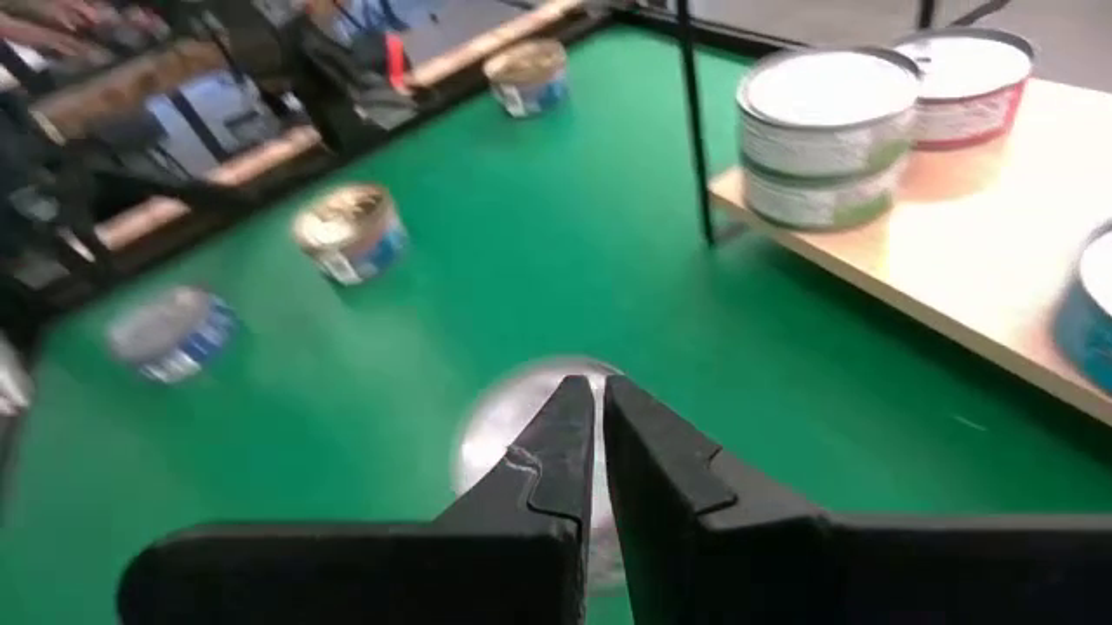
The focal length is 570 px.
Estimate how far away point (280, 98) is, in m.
0.586
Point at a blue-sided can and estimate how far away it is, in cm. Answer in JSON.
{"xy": [167, 337], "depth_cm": 43.1}
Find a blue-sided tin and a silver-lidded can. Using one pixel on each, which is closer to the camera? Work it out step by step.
Blue-sided tin: at (1083, 322), depth ≈ 20.8 cm
Silver-lidded can: at (350, 231), depth ≈ 44.5 cm
Comparison: 20.8 < 44.5
Answer: blue-sided tin
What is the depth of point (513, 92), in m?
0.575
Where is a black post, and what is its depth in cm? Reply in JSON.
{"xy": [685, 33], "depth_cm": 28.9}
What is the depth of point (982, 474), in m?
0.240
